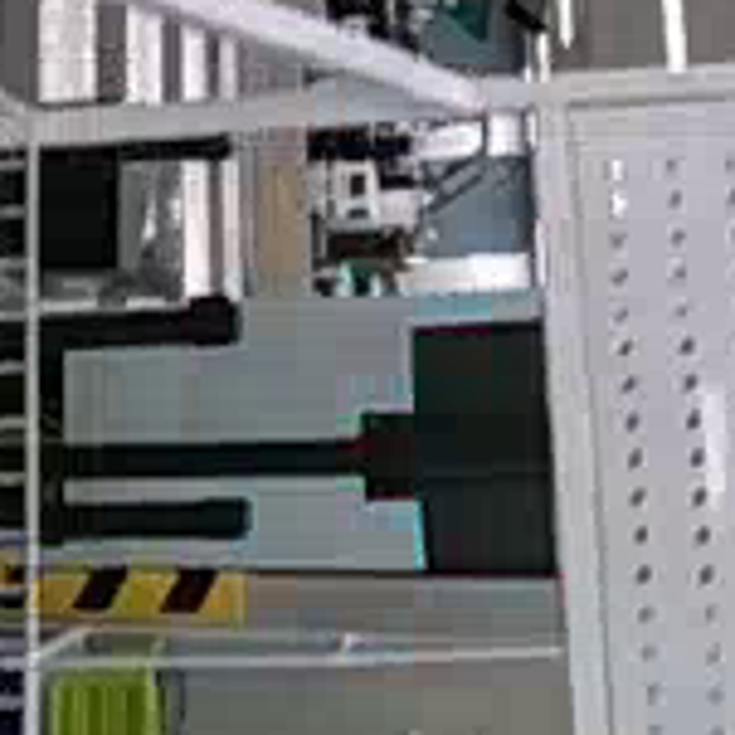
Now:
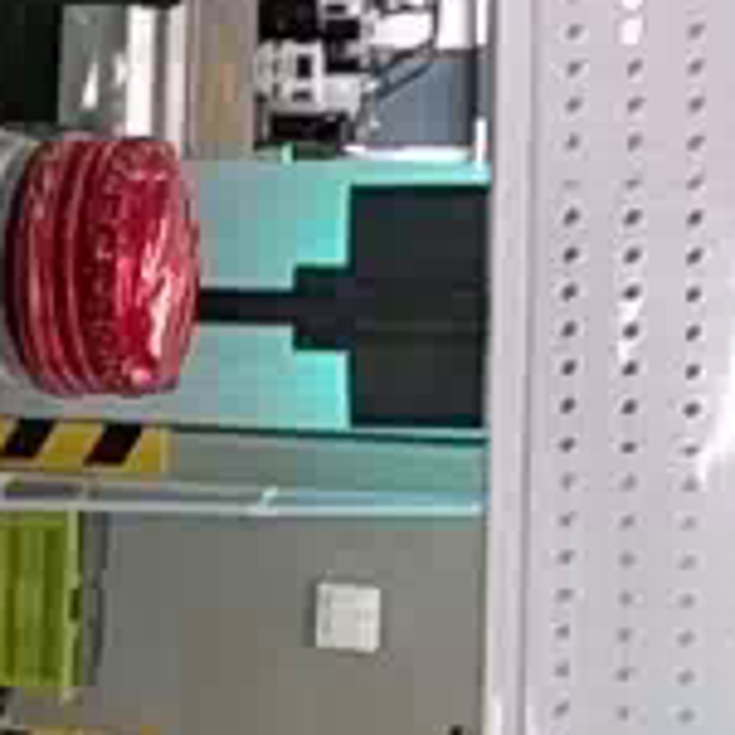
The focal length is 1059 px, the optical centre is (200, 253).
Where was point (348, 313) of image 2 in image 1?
[418, 460]
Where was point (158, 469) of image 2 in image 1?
[234, 617]
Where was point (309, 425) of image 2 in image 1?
[386, 567]
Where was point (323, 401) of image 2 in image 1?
[400, 547]
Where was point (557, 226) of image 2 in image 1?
[618, 433]
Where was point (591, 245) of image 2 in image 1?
[654, 451]
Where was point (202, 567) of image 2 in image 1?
[285, 718]
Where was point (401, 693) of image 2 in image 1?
out of view
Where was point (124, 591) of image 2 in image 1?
out of view
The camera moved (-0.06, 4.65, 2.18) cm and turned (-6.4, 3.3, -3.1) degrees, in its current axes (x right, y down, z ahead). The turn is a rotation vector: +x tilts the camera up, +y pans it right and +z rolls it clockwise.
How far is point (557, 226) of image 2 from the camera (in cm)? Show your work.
In image 1: (618, 433)
Lens distortion: small
Without the rotation = (618, 433) rotated by (6.4, -3.3, 3.1) degrees = (537, 331)
Disparity in y = 331 − 226 = 105 px
Pixels from centre = 331 − 253 = 78 px
Depth = (focal length × move down − pixels from centre × move ahead) ÷ disparity = (1059 × 4.65 − 78 × 2.18) ÷ 105 = (4924.35 − 170.04) ÷ 105 = 4754.31 ÷ 105 = 45.3 cm
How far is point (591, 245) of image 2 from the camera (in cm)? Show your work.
In image 1: (654, 451)
Lens distortion: small
Without the rotation = (654, 451) rotated by (6.4, -3.3, 3.1) degrees = (569, 349)
Disparity in y = 349 − 245 = 104 px
Pixels from centre = 349 − 253 = 96 px
Depth = (focal length × move down − pixels from centre × move ahead) ÷ disparity = (1059 × 4.65 − 96 × 2.18) ÷ 104 = (4924.35 − 209.28) ÷ 104 = 4715.07 ÷ 104 = 45.3 cm
